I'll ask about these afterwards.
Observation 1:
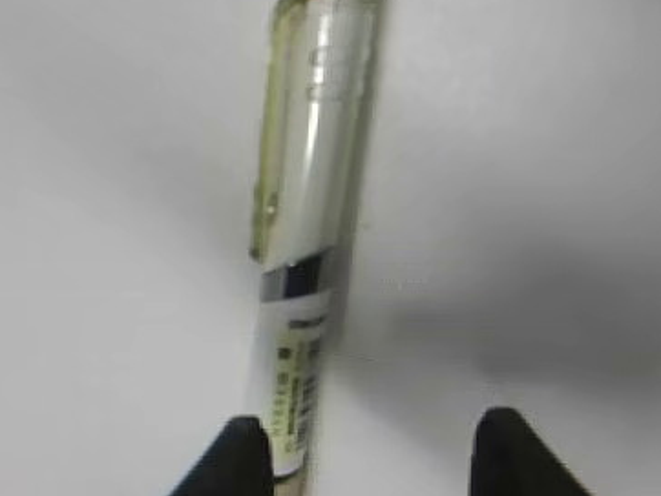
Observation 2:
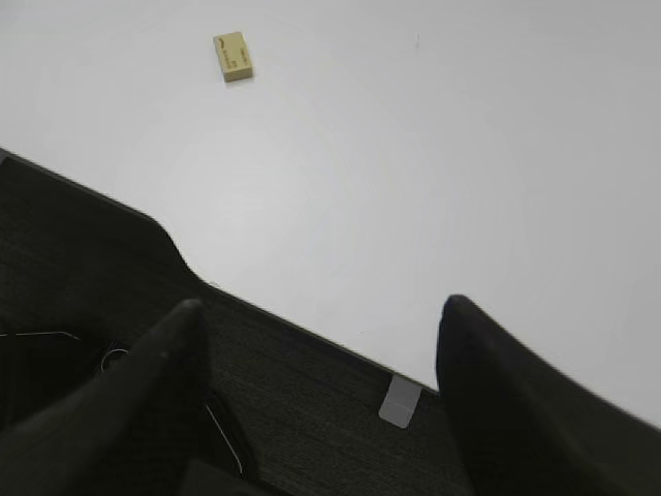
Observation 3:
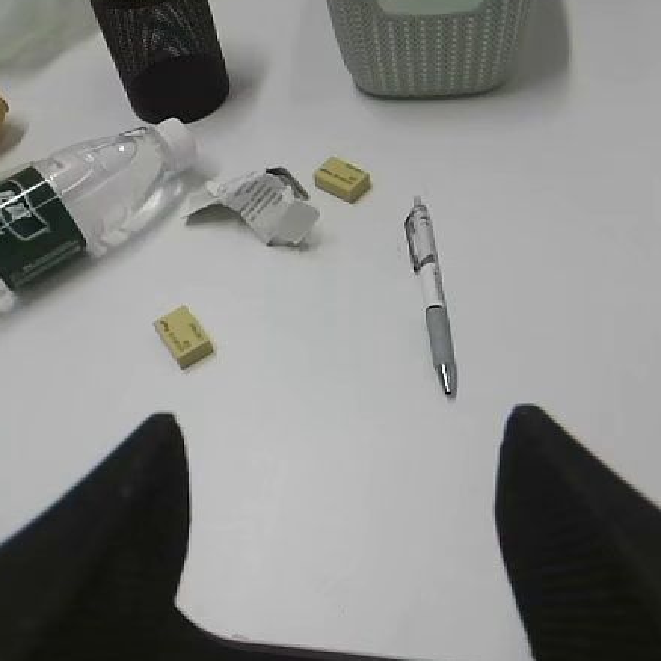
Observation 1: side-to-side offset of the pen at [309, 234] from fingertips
0.3 inches to the left.
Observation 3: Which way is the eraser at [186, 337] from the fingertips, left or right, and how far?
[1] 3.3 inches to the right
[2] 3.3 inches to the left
[2]
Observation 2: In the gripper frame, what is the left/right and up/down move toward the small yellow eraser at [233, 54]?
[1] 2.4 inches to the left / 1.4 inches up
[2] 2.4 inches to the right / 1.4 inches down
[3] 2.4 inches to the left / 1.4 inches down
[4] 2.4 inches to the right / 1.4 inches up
[1]
